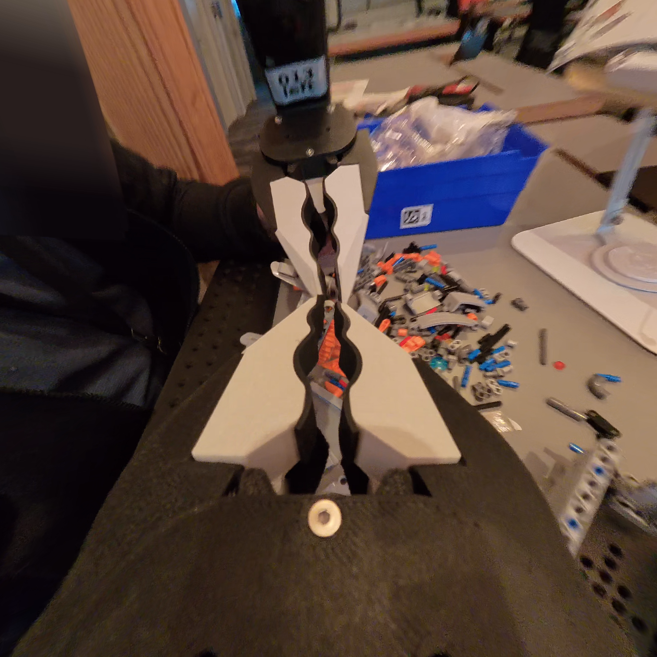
How far into the scene is the blue bin @ x=455, y=184, counting from the camera?
Options: 74 centimeters | 35 centimeters | 17 centimeters
Answer: 35 centimeters
Compared with the loose bricks @ x=444, y=320, is point x=457, y=82 farther from the camera?
Options: Yes | No
Answer: Yes
distance from camera to point x=643, y=52?
Options: 31 centimeters | 22 centimeters
Answer: 22 centimeters
Which is nearer in depth, point x=277, y=153 or point x=324, y=419?
Options: point x=324, y=419 | point x=277, y=153
Answer: point x=277, y=153
I'm trying to figure out how much farther back point x=535, y=51 is than point x=131, y=104. Any idea?
Options: 134 centimeters | 72 centimeters | 38 centimeters
Answer: 134 centimeters
Please tell me the depth of point x=173, y=92 as seen from the camera.
Options: 35 centimeters | 23 centimeters | 15 centimeters | 53 centimeters
Answer: 53 centimeters
